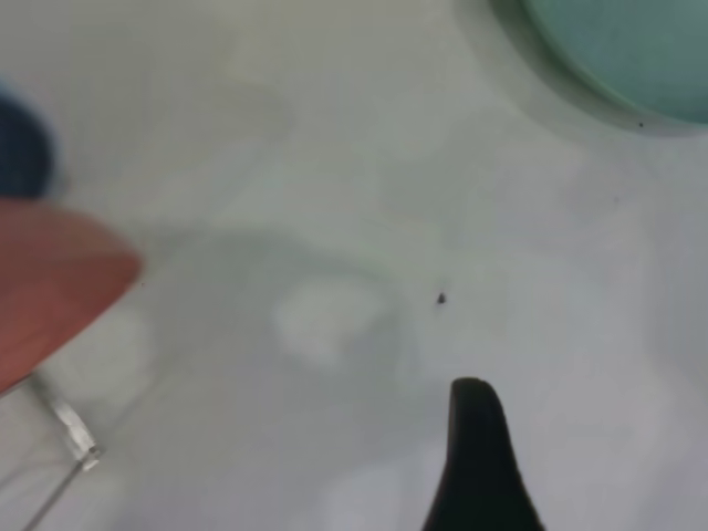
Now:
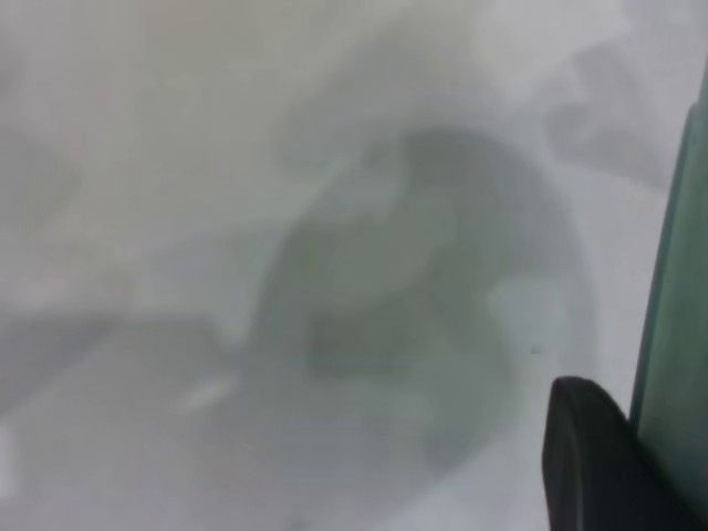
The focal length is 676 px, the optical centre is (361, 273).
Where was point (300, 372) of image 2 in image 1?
[431, 172]
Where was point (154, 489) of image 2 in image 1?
[332, 273]
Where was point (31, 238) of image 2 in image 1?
[206, 86]
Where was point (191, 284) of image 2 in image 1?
[333, 109]
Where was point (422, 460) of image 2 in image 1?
[543, 235]
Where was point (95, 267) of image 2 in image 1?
[257, 104]
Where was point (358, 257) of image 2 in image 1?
[469, 65]
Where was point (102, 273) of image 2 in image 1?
[263, 109]
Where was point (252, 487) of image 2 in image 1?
[406, 267]
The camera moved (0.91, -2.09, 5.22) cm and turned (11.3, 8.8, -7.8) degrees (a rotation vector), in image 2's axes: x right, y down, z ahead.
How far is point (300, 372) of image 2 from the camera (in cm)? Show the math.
In image 1: (431, 172)
Lens distortion: small
Without the rotation = (431, 172) rotated by (-11.3, -8.8, 7.8) degrees = (331, 309)
Parallax in y = 309 - 372 = -63 px
Pixels from centre = 309 - 273 = 36 px
Depth = (focal length × move down - pixels from centre × move ahead) / parallax = (676 × (-2.09) - 36 × 5.22) / (-63) = (-1412.84 - 187.92) / (-63) = -1600.76 / (-63) = 25.4 cm
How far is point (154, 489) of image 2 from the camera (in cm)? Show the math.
In image 1: (332, 273)
Lens distortion: small
Without the rotation = (332, 273) rotated by (-11.3, -8.8, 7.8) degrees = (216, 398)
Parallax in y = 398 - 489 = -91 px
Pixels from centre = 398 - 273 = 125 px
Depth = (focal length × move down - pixels from centre × move ahead) / parallax = (676 × (-2.09) - 125 × 5.22) / (-91) = (-1412.84 - 652.5) / (-91) = -2065.34 / (-91) = 22.7 cm
